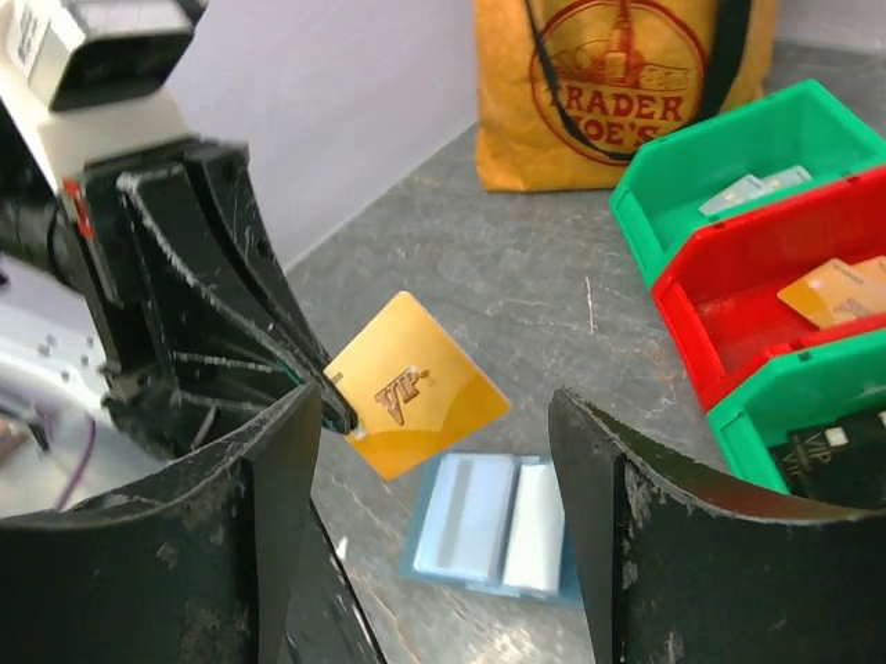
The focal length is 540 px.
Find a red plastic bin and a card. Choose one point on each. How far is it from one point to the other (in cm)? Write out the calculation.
Red plastic bin: at (721, 310), depth ~ 43.4 cm
Card: at (420, 394), depth ~ 20.3 cm
Difference in the image plane ~ 23.8 cm
Depth difference = 43.4 - 20.3 = 23.1 cm
Total distance = sqrt(difference in the image plane**2 + depth difference**2) = sqrt(23.8**2 + 23.1**2) = 33.2 cm
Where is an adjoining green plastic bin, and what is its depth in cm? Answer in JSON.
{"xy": [798, 125], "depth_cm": 45.7}
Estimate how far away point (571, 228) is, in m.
0.565
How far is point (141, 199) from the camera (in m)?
0.184
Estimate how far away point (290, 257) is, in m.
0.758
